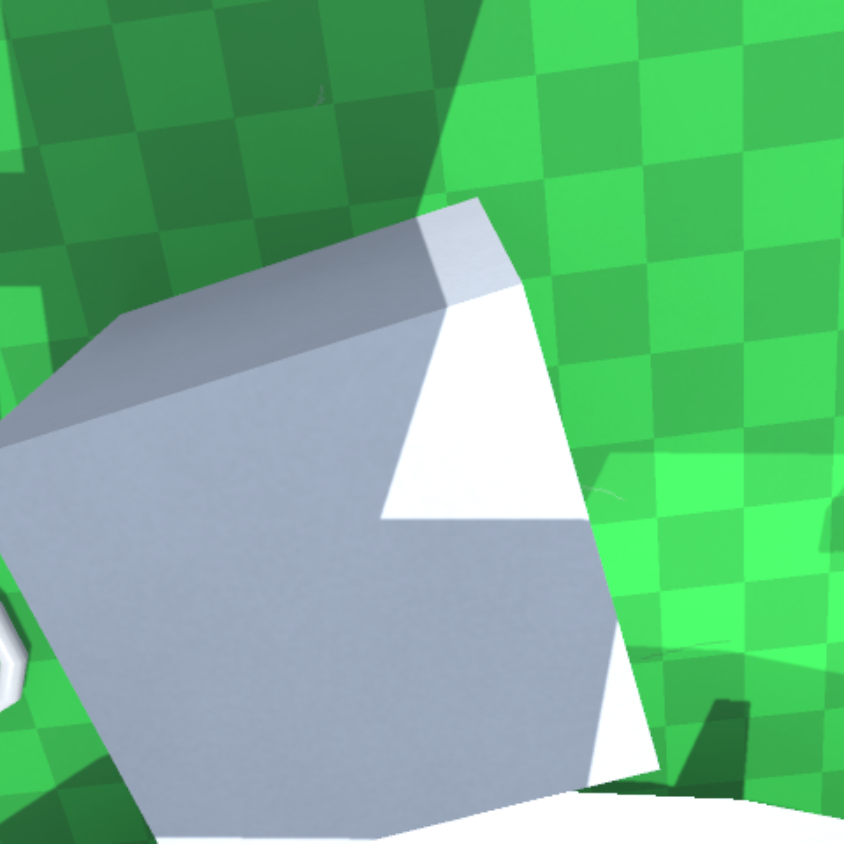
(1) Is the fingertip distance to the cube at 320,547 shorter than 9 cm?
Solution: Yes.
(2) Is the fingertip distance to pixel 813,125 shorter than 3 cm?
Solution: No.
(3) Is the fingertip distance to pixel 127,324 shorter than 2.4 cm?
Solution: No.
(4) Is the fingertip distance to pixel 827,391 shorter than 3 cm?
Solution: No.
